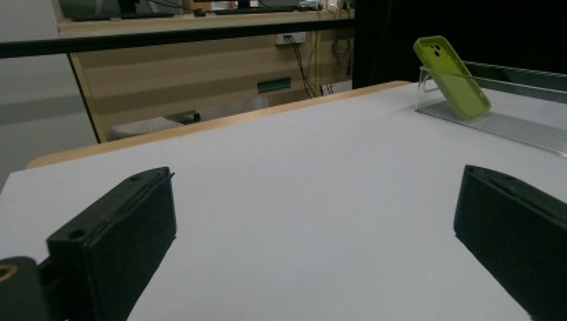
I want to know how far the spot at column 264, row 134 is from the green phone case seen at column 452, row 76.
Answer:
28.9 cm
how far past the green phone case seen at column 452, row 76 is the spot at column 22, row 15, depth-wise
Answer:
55.6 cm
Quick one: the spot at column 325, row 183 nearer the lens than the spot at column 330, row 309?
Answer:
no
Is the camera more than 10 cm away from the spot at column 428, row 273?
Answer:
yes
